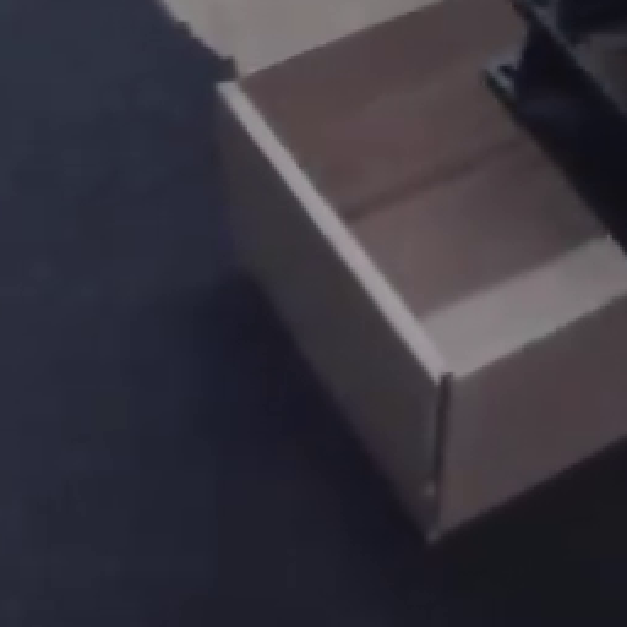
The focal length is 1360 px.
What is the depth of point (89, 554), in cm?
41.3
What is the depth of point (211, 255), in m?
0.475
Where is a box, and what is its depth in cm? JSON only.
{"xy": [451, 206], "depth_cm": 48.1}
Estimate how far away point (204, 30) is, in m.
0.360
